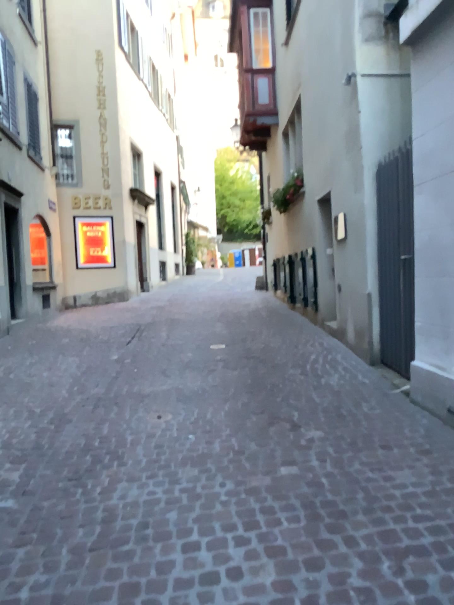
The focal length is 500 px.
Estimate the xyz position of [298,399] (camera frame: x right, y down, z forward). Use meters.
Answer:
(0.61, 0.87, 4.23)

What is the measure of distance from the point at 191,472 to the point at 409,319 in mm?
2310

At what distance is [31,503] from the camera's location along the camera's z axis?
2764 millimetres

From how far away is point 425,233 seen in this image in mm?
3721

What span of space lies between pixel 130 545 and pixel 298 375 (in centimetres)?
293

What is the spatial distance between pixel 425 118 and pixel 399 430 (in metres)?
2.22

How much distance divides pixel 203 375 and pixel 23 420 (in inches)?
68.0

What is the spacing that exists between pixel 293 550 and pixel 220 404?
2.07 meters

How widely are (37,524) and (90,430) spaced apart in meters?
1.28

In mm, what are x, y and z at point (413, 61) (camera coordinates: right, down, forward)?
(1419, -1772, 3785)

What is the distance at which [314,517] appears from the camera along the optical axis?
2.40m

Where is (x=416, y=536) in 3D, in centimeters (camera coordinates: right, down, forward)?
(83, 105, 219)

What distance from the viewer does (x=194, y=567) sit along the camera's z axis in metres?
2.11

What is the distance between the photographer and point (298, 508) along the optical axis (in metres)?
2.49

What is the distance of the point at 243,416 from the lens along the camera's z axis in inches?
153

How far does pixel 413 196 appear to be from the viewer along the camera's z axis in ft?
12.8

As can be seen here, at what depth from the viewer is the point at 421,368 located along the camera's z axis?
3822 millimetres

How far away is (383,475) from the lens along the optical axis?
280cm
